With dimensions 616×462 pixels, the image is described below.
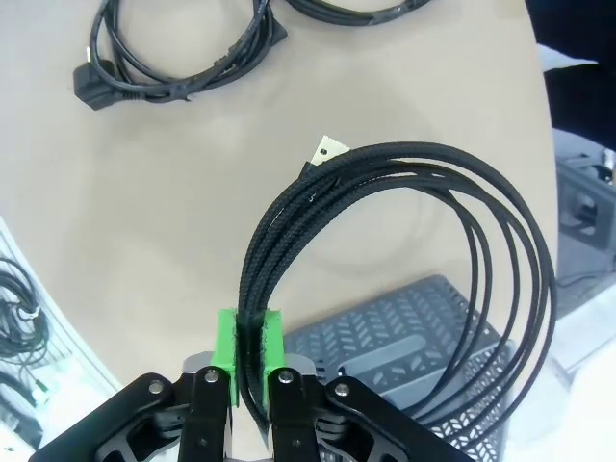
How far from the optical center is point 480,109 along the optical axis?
294 millimetres

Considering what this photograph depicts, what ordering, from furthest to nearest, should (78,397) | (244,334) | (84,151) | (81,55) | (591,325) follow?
1. (591,325)
2. (78,397)
3. (84,151)
4. (81,55)
5. (244,334)

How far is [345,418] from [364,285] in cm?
27.5

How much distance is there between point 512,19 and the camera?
0.257 m

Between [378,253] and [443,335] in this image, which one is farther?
[378,253]

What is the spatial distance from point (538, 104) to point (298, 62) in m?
0.253

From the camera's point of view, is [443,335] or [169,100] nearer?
[169,100]

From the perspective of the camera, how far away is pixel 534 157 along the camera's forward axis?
1.052ft

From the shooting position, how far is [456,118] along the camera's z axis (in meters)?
0.297

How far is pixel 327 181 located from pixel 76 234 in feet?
0.946

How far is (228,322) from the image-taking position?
12.9 centimetres

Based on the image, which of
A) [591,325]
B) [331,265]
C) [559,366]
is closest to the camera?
[331,265]

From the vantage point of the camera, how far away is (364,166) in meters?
0.141

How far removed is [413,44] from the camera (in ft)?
0.869

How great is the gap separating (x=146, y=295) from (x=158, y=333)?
51mm

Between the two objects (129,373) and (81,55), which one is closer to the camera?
(81,55)

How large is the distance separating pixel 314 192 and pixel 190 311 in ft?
0.862

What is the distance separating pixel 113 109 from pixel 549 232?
0.490 m

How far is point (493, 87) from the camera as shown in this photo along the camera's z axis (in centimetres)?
28.6

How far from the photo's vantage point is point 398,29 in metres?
0.258

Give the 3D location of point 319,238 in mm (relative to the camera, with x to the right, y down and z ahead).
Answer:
(10, -1, 332)

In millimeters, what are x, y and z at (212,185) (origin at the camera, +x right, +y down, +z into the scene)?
(-84, -48, 298)

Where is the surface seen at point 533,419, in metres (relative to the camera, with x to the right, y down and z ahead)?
(1.035, 0.824, 1.224)
